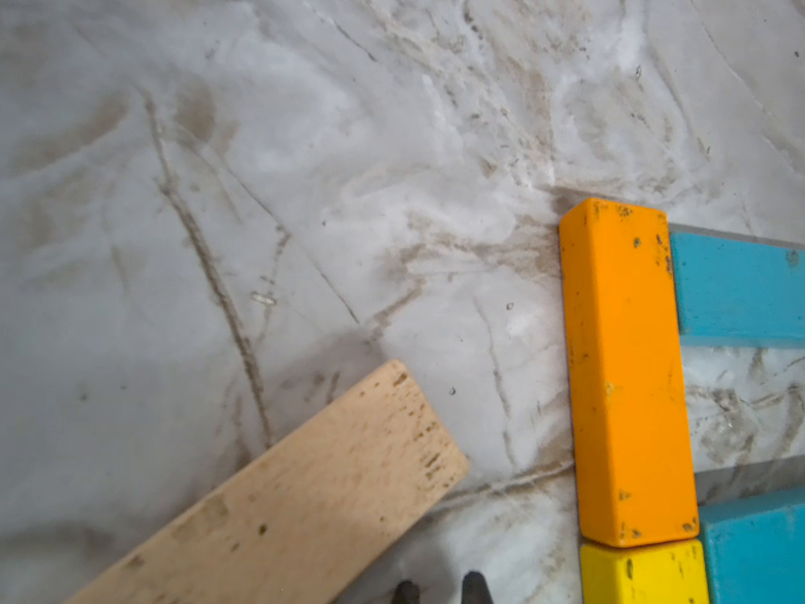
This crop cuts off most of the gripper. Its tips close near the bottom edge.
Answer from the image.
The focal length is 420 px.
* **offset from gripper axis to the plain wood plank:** left: 4 cm; up: 2 cm
